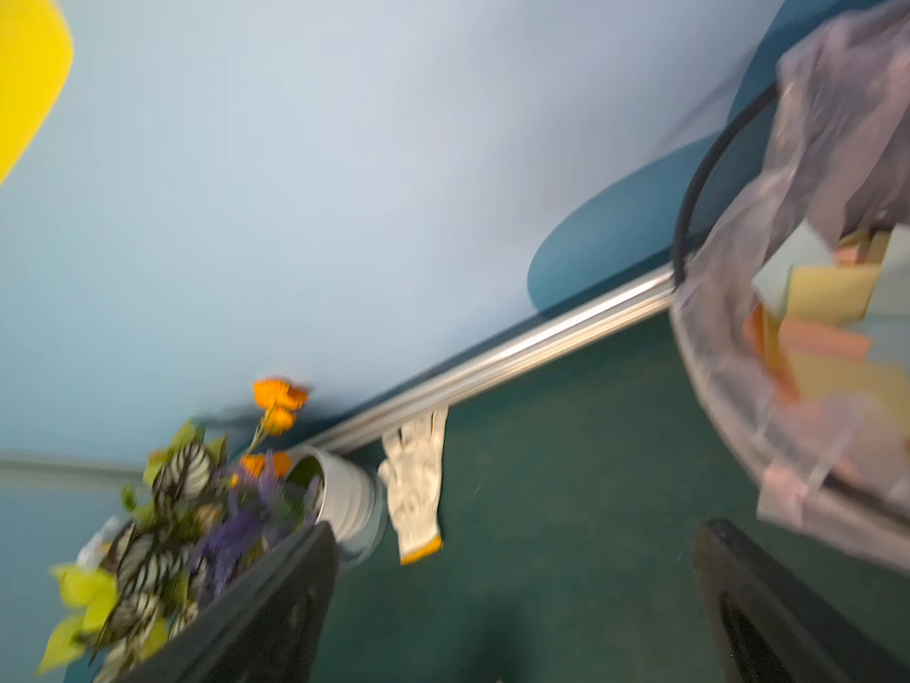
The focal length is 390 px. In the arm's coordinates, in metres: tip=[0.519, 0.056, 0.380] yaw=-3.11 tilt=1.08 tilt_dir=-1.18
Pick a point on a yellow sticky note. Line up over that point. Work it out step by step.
Yellow sticky note: pixel (828, 293)
Where the gripper would land: (728, 568)
Offset right in the picture ~ 0.117 m
Offset up in the picture ~ 0.150 m
Picture right, in the arm's axes = (cos(yaw), sin(yaw)) = (cos(-3.11), sin(-3.11)) = (-1.000, -0.032)
Picture up, in the arm's axes = (-sin(yaw), cos(yaw)) = (0.032, -1.000)
Move = offset right * picture right + offset up * picture up = 0.117 * (-1.000, -0.032) + 0.150 * (0.032, -1.000) = (-0.112, -0.154) m
Goal = tip + move = (0.519, 0.056) + (-0.112, -0.154) = (0.407, -0.098) m
Length of the move = sqrt((-0.112)**2 + (-0.154)**2) = 0.190 m
Lined up before moving (within 0.02 m)? 0.190 >= 0.02, so no
